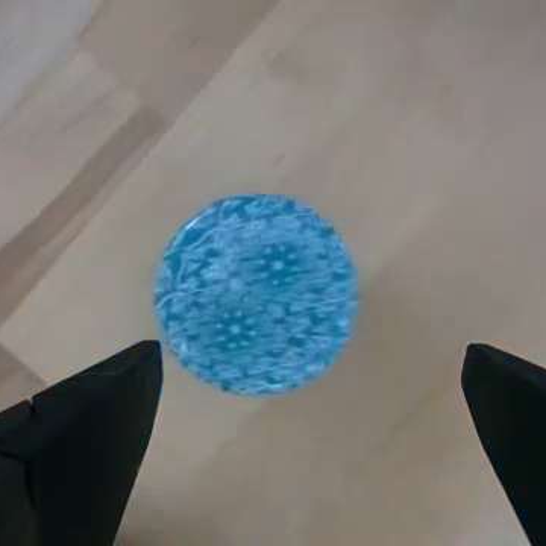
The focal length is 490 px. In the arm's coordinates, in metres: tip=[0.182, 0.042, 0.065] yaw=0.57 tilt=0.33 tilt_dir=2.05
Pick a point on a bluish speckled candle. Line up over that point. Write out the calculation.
Bluish speckled candle: pixel (257, 296)
Spot straight below the gripper: (295, 339)
Gap right in the image ≈ -0.011 m
Gap up in the image ≈ 0.013 m
Image right, in the arm's axes = (cos(yaw), sin(yaw)) = (cos(0.57), sin(0.57)) = (0.842, 0.540)
Image up, in the arm's axes = (-sin(yaw), cos(yaw)) = (-0.540, 0.842)
Move = gap right · image right + gap up · image up = -0.011 · (0.842, 0.540) + 0.013 · (-0.540, 0.842) = (-0.016, 0.005) m
Target = tip + move = (0.182, 0.042) + (-0.016, 0.005) = (0.166, 0.047) m
Length of the move = √((-0.016)² + 0.005²) = 0.017 m
Lined up before the move (within 0.02 m)? 0.017 < 0.02, so yes
